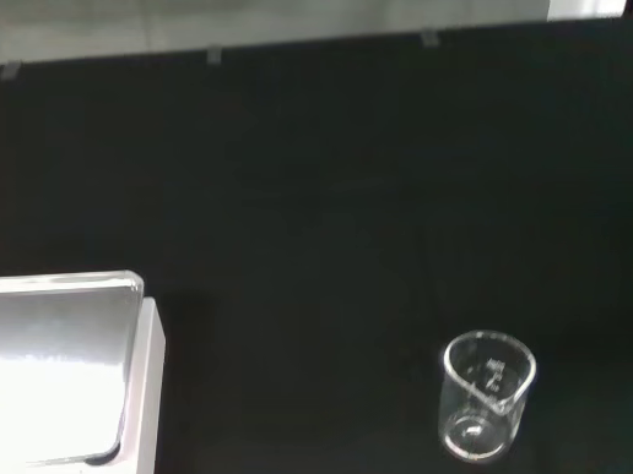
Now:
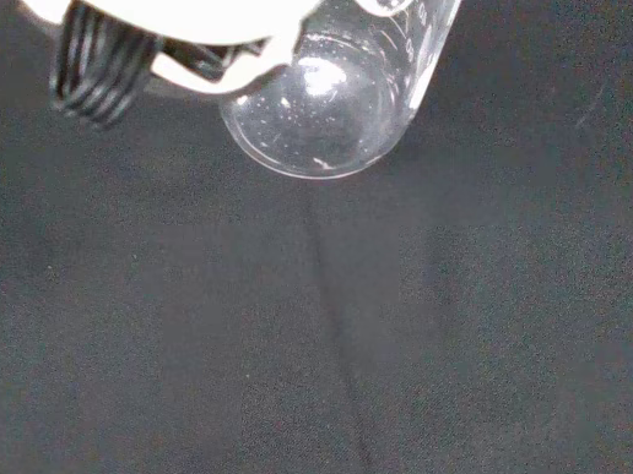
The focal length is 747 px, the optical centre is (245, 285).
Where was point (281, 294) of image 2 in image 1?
[452, 455]
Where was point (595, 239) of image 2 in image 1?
out of view
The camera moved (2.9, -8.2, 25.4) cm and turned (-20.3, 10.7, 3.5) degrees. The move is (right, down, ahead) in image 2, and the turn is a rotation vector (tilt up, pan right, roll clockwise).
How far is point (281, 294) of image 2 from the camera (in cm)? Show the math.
Match in image 1: (452, 455)
Lens distortion: small
Corrected for the turn = (452, 455) rotated by (20.3, -10.7, -3.5) degrees = (306, 177)
Parallax in y = 177 - 294 = -117 px
Pixels from centre = 177 - 285 = -108 px
Depth = (focal length · move down - pixels from centre · move ahead) / parallax = (747 · (-8.2) - (-108) · 25.4) / (-117) = (-6125.4 - (-2743.2)) / (-117) = -3382.2 / (-117) = 28.9 cm
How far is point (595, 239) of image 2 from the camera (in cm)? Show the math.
Match in image 1: out of view, so can't triangulate
Depth by eye ≈ 29.8 cm
